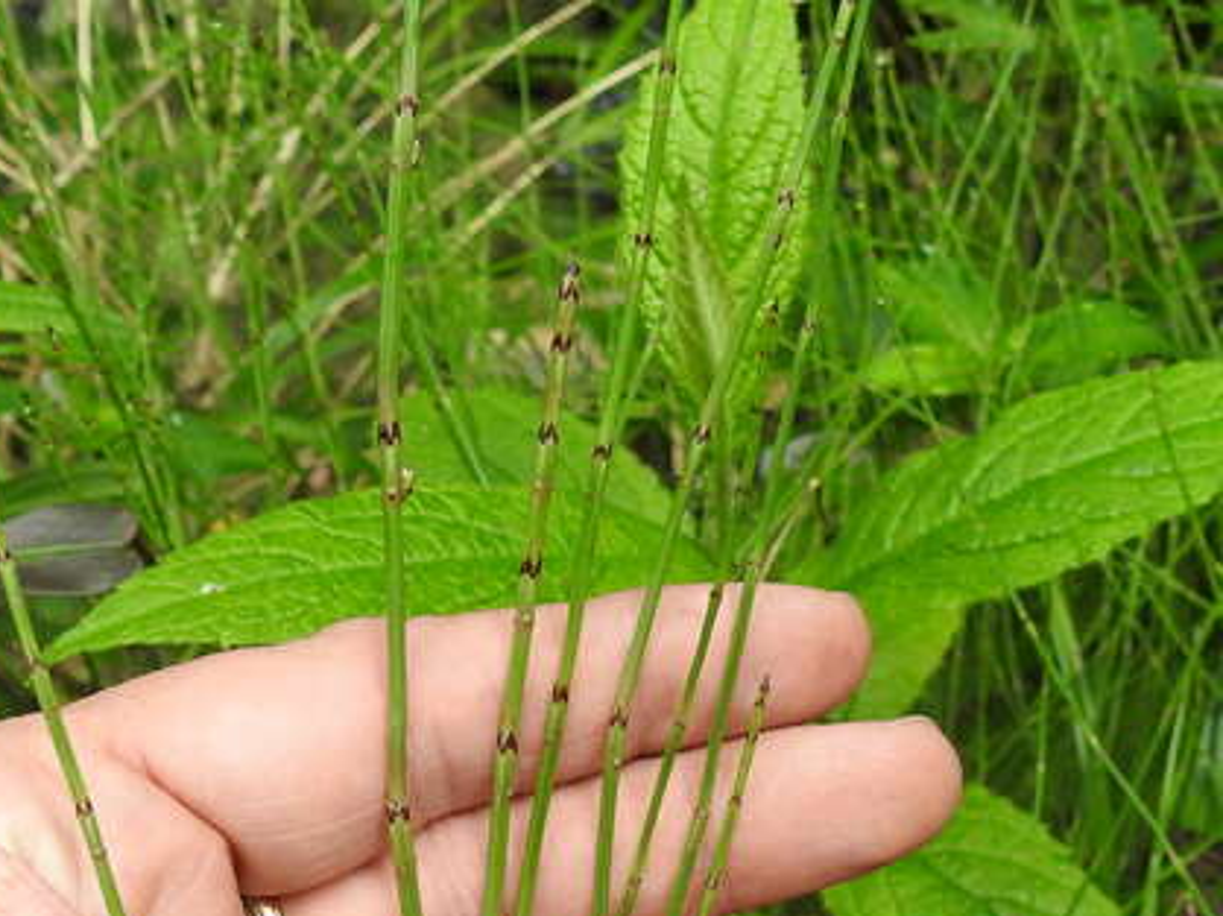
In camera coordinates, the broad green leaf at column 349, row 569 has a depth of 11.5 in.
